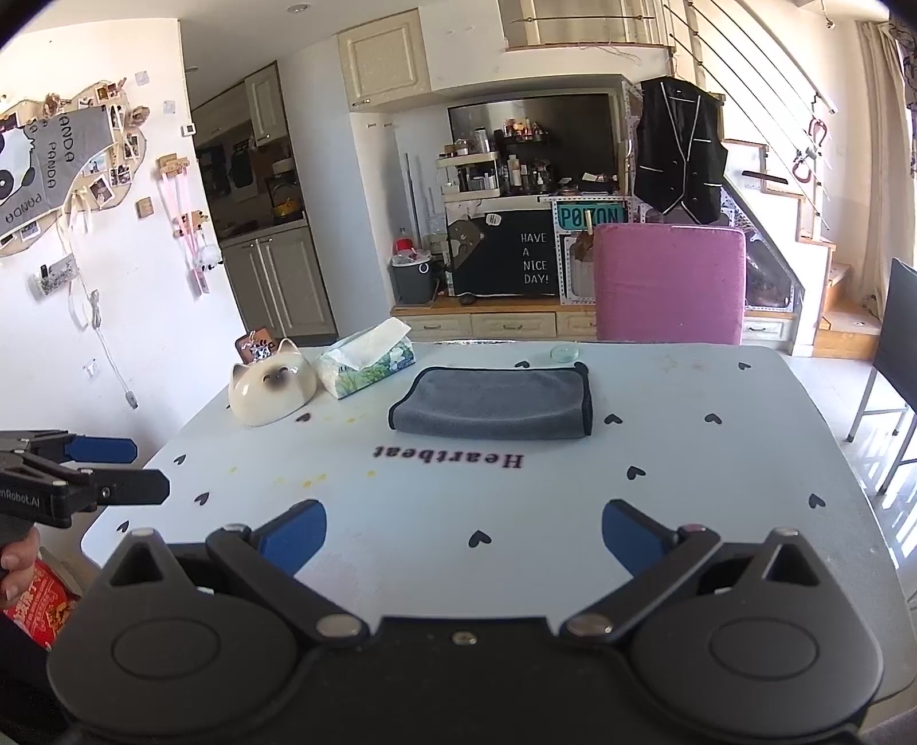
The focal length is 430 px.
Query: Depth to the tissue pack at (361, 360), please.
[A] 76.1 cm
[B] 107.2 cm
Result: A
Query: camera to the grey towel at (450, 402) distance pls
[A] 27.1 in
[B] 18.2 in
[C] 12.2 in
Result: A
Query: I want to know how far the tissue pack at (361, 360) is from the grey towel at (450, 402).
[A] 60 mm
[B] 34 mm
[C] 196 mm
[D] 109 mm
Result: C
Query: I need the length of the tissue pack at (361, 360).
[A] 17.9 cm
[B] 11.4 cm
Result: A
